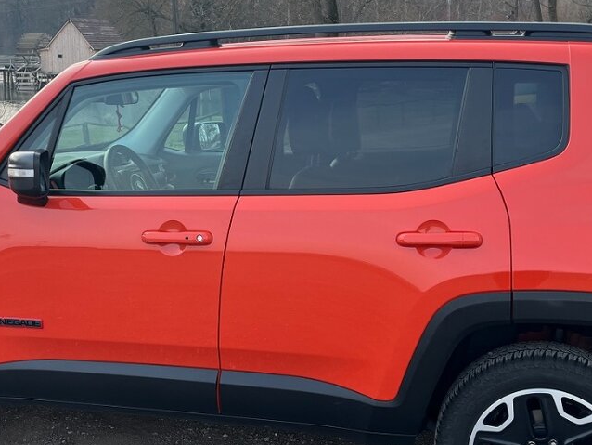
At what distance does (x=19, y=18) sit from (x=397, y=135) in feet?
265

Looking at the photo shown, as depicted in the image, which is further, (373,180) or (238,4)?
(238,4)

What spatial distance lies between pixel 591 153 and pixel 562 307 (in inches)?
21.1

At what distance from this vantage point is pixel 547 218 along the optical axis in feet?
8.44

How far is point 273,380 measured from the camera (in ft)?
9.37

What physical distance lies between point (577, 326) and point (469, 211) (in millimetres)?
594

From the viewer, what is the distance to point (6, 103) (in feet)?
108

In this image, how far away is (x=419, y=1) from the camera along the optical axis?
27031 mm

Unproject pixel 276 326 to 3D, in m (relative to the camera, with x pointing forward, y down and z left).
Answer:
(2.80, 0.39, 0.07)

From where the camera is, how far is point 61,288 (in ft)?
9.72

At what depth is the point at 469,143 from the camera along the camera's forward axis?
270 cm

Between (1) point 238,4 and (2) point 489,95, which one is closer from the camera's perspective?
(2) point 489,95

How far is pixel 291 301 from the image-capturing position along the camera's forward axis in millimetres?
2759

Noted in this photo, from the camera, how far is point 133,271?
9.44ft

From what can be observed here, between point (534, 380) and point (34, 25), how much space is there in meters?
79.5

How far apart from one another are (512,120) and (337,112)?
64 cm

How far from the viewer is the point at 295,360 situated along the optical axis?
2829 millimetres

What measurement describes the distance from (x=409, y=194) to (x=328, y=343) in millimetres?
625

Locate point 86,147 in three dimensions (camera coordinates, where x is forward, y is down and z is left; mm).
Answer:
(3139, -326, 907)

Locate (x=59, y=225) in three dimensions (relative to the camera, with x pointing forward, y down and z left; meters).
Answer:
(2.95, 0.01, 0.96)
